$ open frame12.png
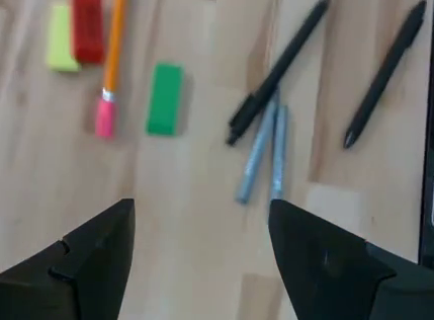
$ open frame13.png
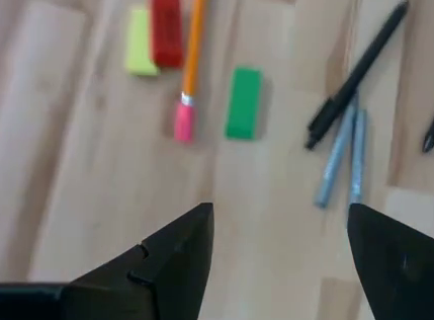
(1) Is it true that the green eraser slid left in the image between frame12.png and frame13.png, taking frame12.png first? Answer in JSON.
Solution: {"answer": "no"}
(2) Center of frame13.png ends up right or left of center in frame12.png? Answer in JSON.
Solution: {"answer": "left"}
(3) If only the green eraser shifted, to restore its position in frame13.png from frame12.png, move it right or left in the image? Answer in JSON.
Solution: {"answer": "right"}
